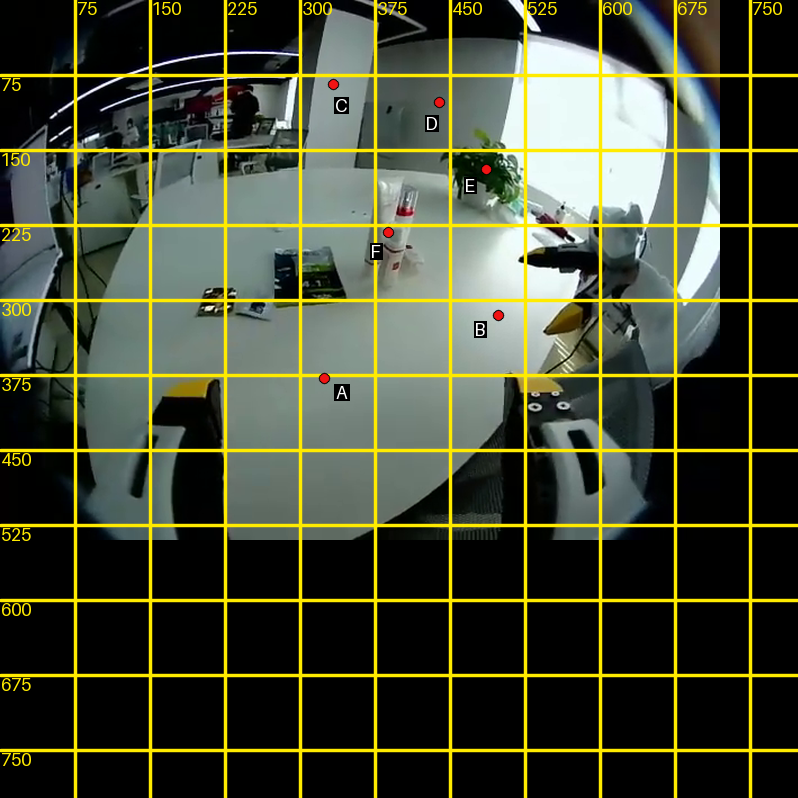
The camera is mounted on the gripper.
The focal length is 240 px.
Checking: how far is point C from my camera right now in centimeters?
217.9 cm

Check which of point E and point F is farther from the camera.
Point E

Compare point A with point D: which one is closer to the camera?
Point A

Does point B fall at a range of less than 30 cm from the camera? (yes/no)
No

